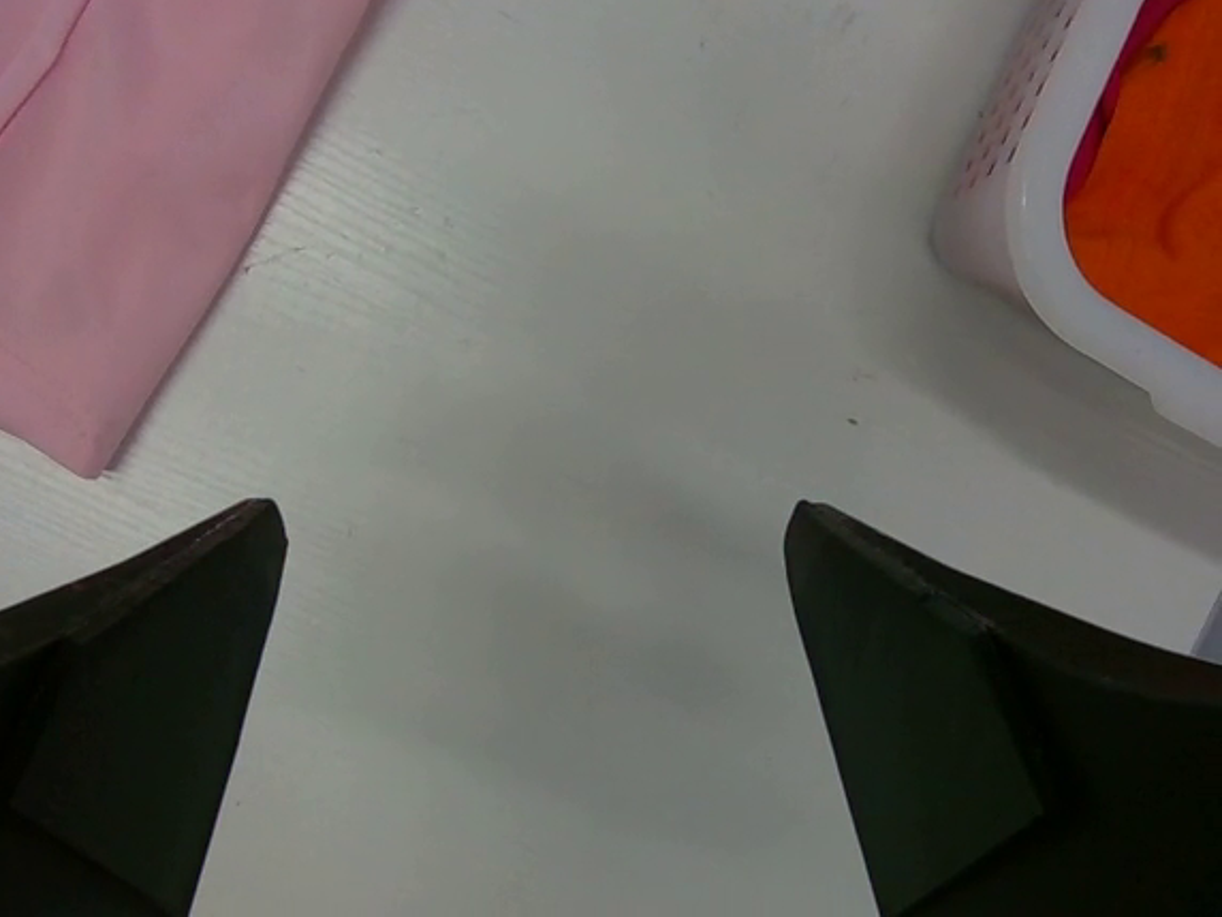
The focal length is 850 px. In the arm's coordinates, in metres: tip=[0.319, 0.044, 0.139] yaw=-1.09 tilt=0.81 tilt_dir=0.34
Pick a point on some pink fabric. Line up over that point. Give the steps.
Pink fabric: pixel (95, 71)
Going straight down, the gripper lands at: (477, 440)
Offset right in the image: about -0.117 m
Offset up in the image: about 0.117 m
Image right, in the arm's axes = (cos(yaw), sin(yaw)) = (cos(-1.09), sin(-1.09)) = (0.462, -0.887)
Image up, in the arm's axes = (-sin(yaw), cos(yaw)) = (0.887, 0.462)
Move = offset right * image right + offset up * image up = -0.117 * (0.462, -0.887) + 0.117 * (0.887, 0.462) = (0.050, 0.158) m
Target = tip + move = (0.319, 0.044) + (0.050, 0.158) = (0.369, 0.202) m
Length of the move = sqrt(0.050^2 + 0.158^2) = 0.166 m
Lined up before moving (within 0.02 m)? 0.166 >= 0.02, so no
